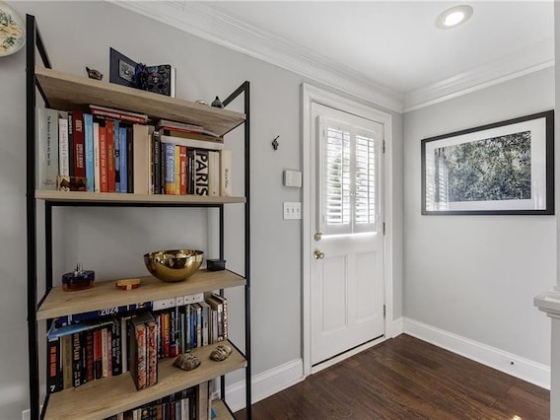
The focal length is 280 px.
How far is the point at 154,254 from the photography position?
123 centimetres

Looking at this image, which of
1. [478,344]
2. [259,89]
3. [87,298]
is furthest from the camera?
[478,344]

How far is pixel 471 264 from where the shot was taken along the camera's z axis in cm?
236

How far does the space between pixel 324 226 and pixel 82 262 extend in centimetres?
154

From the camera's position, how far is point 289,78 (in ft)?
6.57

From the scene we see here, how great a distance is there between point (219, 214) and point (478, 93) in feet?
7.54

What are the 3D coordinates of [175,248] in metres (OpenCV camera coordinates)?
(-0.56, 0.21, 1.52)

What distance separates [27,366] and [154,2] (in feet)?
5.87

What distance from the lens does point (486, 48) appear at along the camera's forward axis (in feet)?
6.61

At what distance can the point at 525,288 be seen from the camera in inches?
81.4

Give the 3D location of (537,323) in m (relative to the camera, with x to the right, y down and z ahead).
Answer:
(1.81, 0.80, 2.00)

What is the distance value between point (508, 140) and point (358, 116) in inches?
44.0

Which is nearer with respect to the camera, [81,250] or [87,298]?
[87,298]

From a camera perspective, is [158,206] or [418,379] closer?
[158,206]

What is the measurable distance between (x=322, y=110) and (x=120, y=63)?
56.5 inches

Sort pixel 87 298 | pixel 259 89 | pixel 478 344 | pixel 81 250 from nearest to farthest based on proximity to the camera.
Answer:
pixel 87 298, pixel 81 250, pixel 259 89, pixel 478 344

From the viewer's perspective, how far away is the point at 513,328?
2127mm

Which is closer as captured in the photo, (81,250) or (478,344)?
(81,250)

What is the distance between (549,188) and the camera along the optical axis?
1.93 m

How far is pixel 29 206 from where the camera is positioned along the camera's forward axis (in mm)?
861

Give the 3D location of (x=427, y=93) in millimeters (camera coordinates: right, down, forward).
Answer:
(1347, -1070, 2611)

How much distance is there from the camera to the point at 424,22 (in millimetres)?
1721

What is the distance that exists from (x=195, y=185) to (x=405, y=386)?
6.35ft
